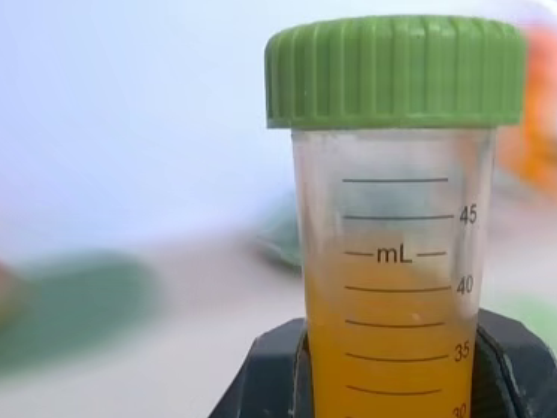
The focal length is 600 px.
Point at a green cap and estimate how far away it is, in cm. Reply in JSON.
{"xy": [374, 72], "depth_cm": 6.6}
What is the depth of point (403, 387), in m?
0.079
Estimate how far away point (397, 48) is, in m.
0.065
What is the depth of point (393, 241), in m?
0.074
